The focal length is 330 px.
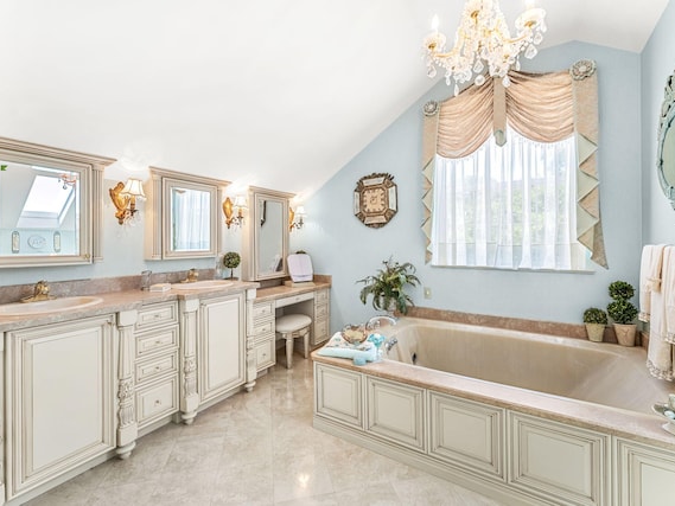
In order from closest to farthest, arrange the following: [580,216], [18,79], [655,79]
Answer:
[18,79]
[655,79]
[580,216]

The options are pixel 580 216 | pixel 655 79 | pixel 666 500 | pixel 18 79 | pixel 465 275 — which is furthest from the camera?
pixel 465 275

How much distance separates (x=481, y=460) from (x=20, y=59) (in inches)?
122

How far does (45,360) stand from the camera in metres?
1.70

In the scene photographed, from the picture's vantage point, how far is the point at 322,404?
93.4 inches

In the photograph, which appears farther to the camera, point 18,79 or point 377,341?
point 377,341

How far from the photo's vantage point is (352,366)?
223 cm

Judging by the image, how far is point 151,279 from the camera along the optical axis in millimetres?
2712

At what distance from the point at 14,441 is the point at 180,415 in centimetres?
98

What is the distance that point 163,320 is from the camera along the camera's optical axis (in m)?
2.30

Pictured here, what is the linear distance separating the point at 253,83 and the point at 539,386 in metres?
3.17

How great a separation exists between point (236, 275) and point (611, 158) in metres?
3.46

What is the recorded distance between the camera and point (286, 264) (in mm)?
4048

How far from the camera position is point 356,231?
12.8ft

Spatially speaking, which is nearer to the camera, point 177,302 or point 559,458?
point 559,458

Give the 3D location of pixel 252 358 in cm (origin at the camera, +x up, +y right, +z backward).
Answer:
(-96, -78, -297)

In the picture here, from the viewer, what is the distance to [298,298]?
3.66 metres

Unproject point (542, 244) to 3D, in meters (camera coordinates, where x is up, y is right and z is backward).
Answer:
(0.07, 1.73, -2.81)

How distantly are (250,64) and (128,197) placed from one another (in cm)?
136

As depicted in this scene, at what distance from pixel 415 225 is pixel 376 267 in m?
0.65

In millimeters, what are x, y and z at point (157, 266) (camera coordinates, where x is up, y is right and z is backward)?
(-112, -1549, -2796)

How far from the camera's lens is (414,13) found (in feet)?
7.82
